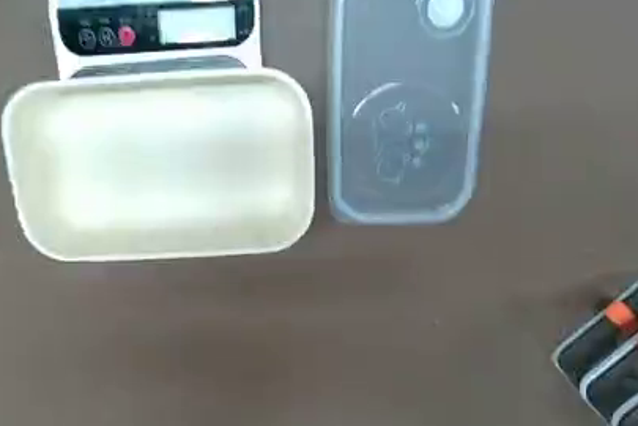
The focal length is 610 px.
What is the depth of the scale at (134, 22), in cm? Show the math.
Physical size ~ 14.8 cm
Opposite edges: (51, 29), (259, 15)
Apparent size = sqrt((259 - 51)**2 + (29 - 15)**2) = 208 px
Distance = focal length * physical size / apparent size = 610 * 14.8 / 208 = 43.4 cm
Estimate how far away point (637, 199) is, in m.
0.484
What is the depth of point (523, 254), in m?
0.506
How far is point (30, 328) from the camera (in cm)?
54.6
